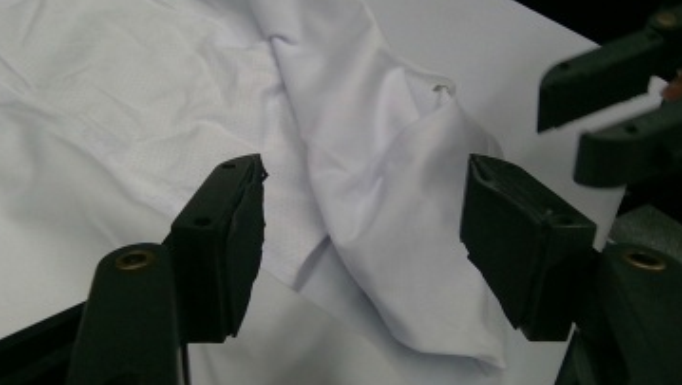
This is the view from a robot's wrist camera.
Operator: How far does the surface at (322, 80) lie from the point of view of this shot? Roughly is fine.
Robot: approximately 22 cm
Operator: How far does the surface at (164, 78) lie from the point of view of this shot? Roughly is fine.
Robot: approximately 21 cm
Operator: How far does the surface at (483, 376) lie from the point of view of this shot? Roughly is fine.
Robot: approximately 16 cm
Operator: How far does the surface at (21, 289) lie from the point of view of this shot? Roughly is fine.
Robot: approximately 14 cm
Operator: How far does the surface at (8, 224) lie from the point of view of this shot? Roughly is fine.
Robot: approximately 15 cm
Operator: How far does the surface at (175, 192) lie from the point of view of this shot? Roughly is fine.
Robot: approximately 17 cm
